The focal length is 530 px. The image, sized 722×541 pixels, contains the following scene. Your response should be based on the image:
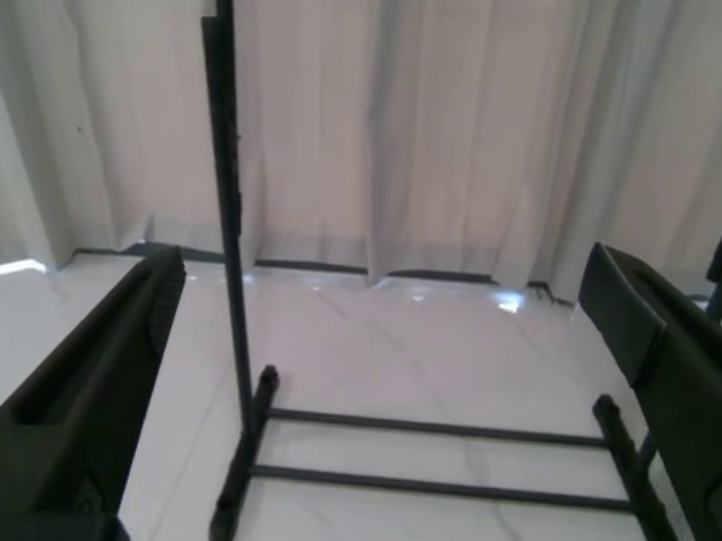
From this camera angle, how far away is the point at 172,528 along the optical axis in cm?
83.1

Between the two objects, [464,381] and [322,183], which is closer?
[464,381]

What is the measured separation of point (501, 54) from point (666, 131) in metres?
0.449

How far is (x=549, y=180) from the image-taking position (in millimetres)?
1373

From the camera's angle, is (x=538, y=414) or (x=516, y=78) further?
(x=516, y=78)

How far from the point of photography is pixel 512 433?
3.461ft

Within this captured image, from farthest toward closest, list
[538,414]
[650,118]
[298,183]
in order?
[298,183] → [650,118] → [538,414]

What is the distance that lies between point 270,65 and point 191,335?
2.327 ft

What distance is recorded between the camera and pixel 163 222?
1571 mm

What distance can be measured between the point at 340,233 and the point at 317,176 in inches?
7.16

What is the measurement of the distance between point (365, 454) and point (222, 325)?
53.0 cm

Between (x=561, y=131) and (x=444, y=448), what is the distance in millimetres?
835

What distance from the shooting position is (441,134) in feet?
4.609

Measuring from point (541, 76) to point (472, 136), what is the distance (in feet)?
0.711

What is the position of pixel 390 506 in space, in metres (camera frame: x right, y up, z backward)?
(0.050, -0.409, -0.899)

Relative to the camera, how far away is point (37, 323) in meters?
1.272

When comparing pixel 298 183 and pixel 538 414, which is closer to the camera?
pixel 538 414

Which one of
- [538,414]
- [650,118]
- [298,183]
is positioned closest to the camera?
[538,414]

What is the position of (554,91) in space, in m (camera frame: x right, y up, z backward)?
(0.470, 0.435, -1.286)

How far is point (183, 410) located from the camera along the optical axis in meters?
1.061

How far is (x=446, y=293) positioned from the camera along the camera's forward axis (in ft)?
4.991

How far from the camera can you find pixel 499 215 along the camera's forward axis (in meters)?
1.499

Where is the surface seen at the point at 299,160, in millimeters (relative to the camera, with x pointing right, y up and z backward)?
(-170, 303, -1451)
